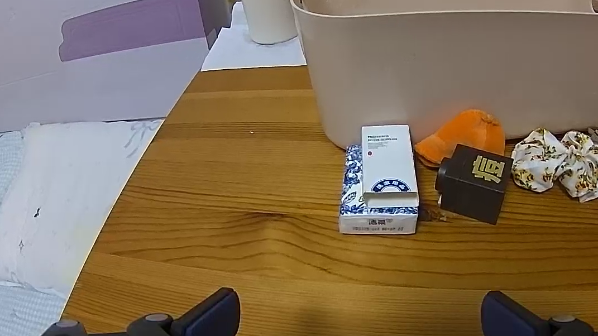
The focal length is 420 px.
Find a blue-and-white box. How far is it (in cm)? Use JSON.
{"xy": [387, 144], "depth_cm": 26.1}
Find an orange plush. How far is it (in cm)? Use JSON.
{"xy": [477, 129], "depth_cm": 26.4}
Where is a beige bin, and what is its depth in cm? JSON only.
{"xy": [418, 28], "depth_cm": 21.8}
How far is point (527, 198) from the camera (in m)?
0.274
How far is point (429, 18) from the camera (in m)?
0.213
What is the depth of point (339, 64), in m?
0.239
